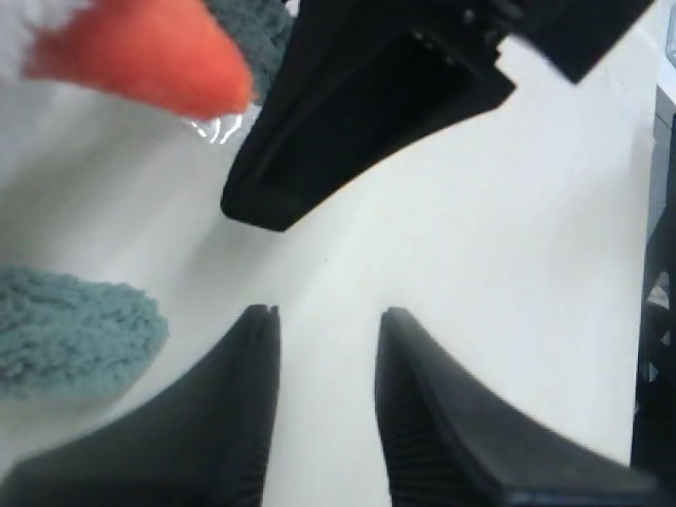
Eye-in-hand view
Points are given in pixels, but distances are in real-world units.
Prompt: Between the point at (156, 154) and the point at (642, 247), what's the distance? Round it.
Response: about 33 cm

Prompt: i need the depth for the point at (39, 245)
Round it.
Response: about 18 cm

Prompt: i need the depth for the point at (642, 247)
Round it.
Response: about 37 cm

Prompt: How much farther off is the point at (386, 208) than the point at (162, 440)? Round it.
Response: about 20 cm

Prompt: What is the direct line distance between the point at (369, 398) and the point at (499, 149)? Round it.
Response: about 19 cm

